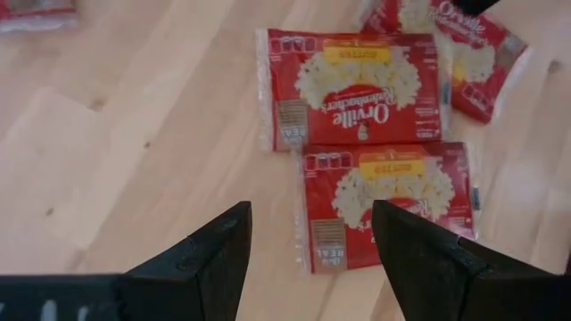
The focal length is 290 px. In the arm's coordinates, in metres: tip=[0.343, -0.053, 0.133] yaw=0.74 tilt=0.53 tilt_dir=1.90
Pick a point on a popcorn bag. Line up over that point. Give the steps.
Popcorn bag: at (355, 87)
Spot straight below the gripper: (263, 207)
Gap right in the image ≈ 0.079 m
Gap up in the image ≈ 0.106 m
Image right, in the arm's axes = (cos(yaw), sin(yaw)) = (cos(0.74), sin(0.74)) = (0.738, 0.674)
Image up, in the arm's axes = (-sin(yaw), cos(yaw)) = (-0.674, 0.738)
Move = gap right × image right + gap up × image up = 0.079 × (0.738, 0.674) + 0.106 × (-0.674, 0.738) = (-0.013, 0.131) m
New position = tip + move = (0.343, -0.053) + (-0.013, 0.131) = (0.330, 0.078) m
Distance to move = √((-0.013)² + 0.131²) = 0.132 m
Lined up already (within 0.02 m)? 0.132 ≥ 0.02, so no
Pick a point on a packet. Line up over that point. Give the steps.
Packet: at (27, 14)
Spot straight below the gripper: (263, 207)
Gap right in the image ≈ -0.183 m
Gap up in the image ≈ 0.147 m
Image right, in the arm's axes = (cos(yaw), sin(yaw)) = (cos(0.74), sin(0.74)) = (0.738, 0.674)
Image up, in the arm's axes = (-sin(yaw), cos(yaw)) = (-0.674, 0.738)
Move = gap right × image right + gap up × image up = -0.183 × (0.738, 0.674) + 0.147 × (-0.674, 0.738) = (-0.234, -0.015) m
New position = tip + move = (0.343, -0.053) + (-0.234, -0.015) = (0.109, -0.068) m
Distance to move = √((-0.234)² + (-0.015)²) = 0.234 m
Lined up already (within 0.02 m)? 0.234 ≥ 0.02, so no
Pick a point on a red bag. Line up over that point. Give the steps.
Red bag: at (488, 47)
Spot straight below the gripper: (263, 207)
Gap right in the image ≈ 0.226 m
Gap up in the image ≈ 0.160 m
Image right, in the arm's axes = (cos(yaw), sin(yaw)) = (cos(0.74), sin(0.74)) = (0.738, 0.674)
Image up, in the arm's axes = (-sin(yaw), cos(yaw)) = (-0.674, 0.738)
Move = gap right × image right + gap up × image up = 0.226 × (0.738, 0.674) + 0.160 × (-0.674, 0.738) = (0.059, 0.270) m
New position = tip + move = (0.343, -0.053) + (0.059, 0.270) = (0.402, 0.217) m
Distance to move = √(0.059² + 0.270²) = 0.276 m
Lined up already (within 0.02 m)? 0.276 ≥ 0.02, so no
